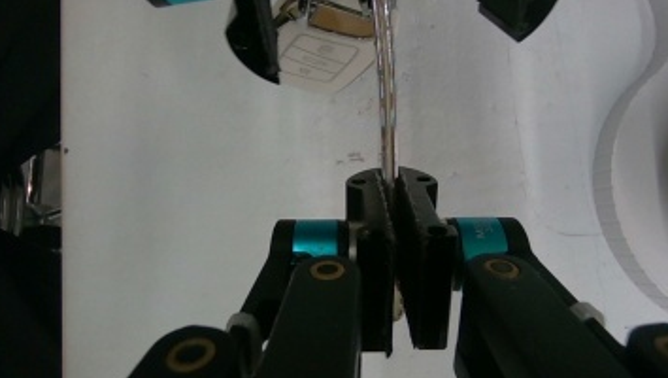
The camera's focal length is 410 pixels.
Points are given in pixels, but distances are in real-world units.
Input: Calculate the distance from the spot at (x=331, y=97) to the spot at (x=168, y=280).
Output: The distance separating the spot at (x=331, y=97) and the spot at (x=168, y=280) is roughly 0.137 m.
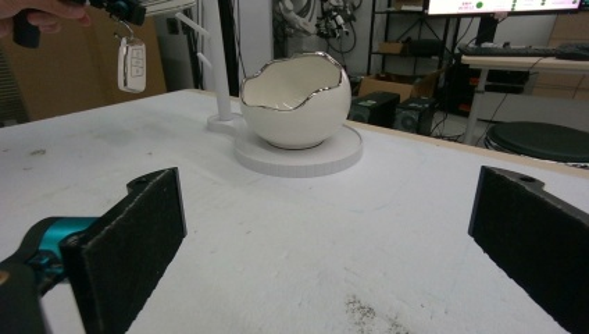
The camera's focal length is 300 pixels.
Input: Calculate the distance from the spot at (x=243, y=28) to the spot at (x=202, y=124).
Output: The distance separating the spot at (x=243, y=28) and the spot at (x=202, y=124) is roughly 2.230 m.
